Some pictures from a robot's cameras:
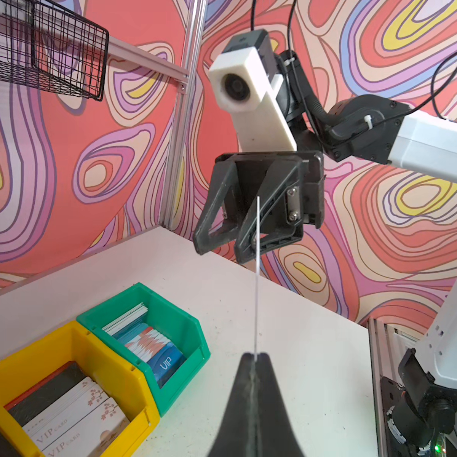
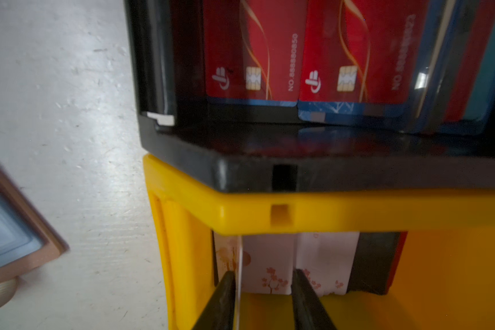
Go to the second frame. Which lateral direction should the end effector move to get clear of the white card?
left
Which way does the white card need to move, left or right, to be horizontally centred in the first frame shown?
right
